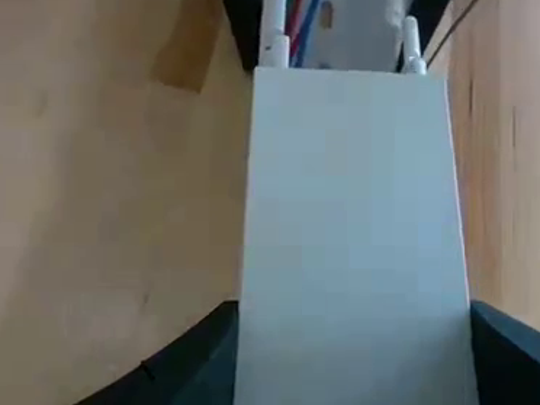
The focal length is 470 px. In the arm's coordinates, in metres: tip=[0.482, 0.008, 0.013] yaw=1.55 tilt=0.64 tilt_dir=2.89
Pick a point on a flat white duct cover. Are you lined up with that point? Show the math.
Flat white duct cover: pixel (353, 266)
Spot straight below the gripper: (370, 327)
Offset right in the picture ≈ -0.008 m
Offset up in the picture ≈ 0.010 m
Picture right, in the arm's axes = (cos(yaw), sin(yaw)) = (cos(1.55), sin(1.55)) = (0.021, 1.000)
Picture up, in the arm's axes = (-sin(yaw), cos(yaw)) = (-1.000, 0.021)
Move = offset right · picture right + offset up · picture up = -0.008 · (0.021, 1.000) + 0.010 · (-1.000, 0.021) = (-0.010, -0.008) m
Target = tip + move = (0.482, 0.008) + (-0.010, -0.008) = (0.472, 0.000) m
Length of the move = √((-0.010)² + (-0.008)²) = 0.013 m
Lined up (within 0.02 m)? 0.013 < 0.02, so yes
